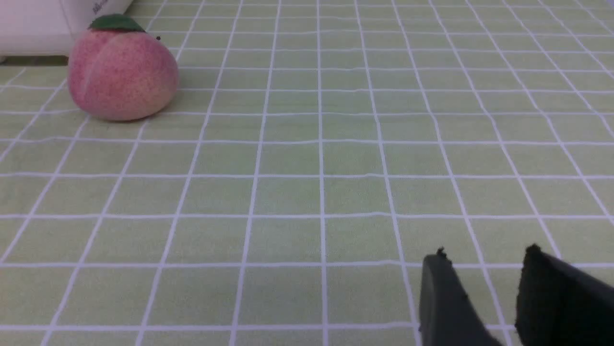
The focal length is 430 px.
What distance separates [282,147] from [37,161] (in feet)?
0.595

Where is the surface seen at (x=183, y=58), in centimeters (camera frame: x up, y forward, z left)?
(12.3, 43.9, 13.3)

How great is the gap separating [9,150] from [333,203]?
25.1cm

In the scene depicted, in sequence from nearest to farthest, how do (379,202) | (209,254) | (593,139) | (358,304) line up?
(358,304) → (209,254) → (379,202) → (593,139)

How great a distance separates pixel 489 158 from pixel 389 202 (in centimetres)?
9.2

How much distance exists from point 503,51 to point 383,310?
0.334 m

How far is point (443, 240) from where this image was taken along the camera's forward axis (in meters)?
0.271

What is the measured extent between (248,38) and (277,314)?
0.333 meters

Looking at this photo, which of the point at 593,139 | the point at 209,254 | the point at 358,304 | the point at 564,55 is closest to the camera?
the point at 358,304

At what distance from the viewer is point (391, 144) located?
339 millimetres

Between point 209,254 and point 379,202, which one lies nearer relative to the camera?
point 209,254

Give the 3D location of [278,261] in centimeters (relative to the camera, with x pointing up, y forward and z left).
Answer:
(-4.8, 25.9, 2.2)

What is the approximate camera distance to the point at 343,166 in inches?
12.62

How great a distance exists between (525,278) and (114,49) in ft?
1.014

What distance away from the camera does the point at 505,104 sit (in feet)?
1.242

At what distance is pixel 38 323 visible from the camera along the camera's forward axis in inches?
9.05

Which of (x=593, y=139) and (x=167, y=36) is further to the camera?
(x=167, y=36)

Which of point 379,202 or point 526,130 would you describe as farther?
point 526,130

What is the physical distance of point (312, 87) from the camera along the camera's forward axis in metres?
0.401

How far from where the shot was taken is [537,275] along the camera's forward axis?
0.099 m

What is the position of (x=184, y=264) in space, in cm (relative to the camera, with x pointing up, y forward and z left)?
(-4.9, 25.8, 7.8)

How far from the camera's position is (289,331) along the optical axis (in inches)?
8.95

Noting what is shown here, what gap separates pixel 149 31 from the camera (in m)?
0.483
